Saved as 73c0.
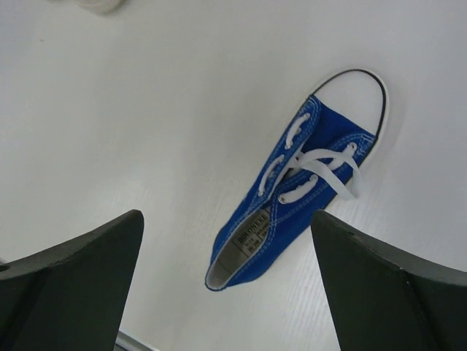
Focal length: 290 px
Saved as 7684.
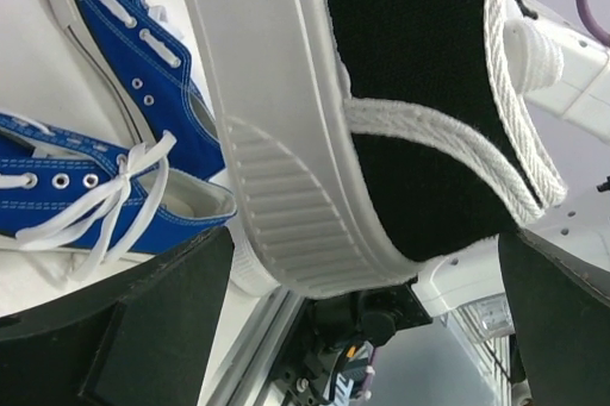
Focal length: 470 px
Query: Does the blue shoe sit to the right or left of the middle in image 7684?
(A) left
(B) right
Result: A
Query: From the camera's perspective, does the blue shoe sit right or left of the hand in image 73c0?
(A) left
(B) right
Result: B
